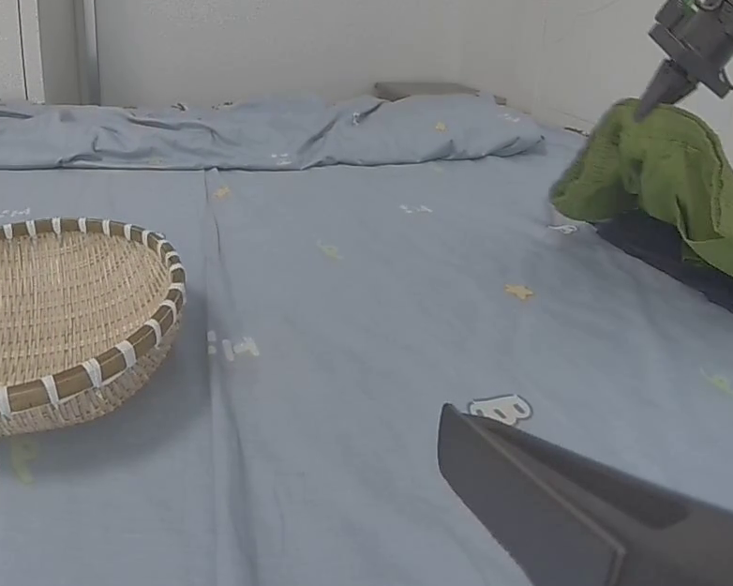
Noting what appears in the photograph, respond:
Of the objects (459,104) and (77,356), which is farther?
(459,104)

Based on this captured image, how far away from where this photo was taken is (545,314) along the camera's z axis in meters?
0.54

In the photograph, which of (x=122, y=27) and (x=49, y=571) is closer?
(x=49, y=571)

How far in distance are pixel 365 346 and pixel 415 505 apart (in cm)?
16.6

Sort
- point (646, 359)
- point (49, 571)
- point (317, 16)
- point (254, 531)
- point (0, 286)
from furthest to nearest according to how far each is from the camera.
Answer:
point (317, 16) > point (646, 359) > point (0, 286) > point (254, 531) > point (49, 571)

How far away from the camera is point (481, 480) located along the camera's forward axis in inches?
3.65

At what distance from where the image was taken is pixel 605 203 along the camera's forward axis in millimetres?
616

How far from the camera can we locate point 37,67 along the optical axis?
103.6 centimetres

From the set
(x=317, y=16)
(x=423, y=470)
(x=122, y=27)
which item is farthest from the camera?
(x=317, y=16)

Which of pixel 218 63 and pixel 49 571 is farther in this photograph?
pixel 218 63

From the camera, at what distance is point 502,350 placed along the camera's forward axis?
0.48 meters

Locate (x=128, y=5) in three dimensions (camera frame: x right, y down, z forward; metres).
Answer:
(-0.833, -1.047, 1.421)

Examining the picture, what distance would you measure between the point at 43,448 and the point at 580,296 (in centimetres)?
55.5

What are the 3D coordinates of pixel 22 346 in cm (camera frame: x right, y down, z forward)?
(-29.8, 6.2, 36.6)

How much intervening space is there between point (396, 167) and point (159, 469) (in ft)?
2.46

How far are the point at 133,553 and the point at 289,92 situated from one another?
1826 millimetres

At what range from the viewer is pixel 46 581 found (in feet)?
0.71

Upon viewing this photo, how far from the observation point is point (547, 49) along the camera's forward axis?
4.635 ft

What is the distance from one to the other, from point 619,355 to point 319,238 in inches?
14.51

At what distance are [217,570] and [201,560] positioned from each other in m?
0.01

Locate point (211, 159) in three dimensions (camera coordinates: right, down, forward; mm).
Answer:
(-275, -238, 826)

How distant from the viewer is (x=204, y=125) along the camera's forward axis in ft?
2.80

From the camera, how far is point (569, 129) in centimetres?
132.3
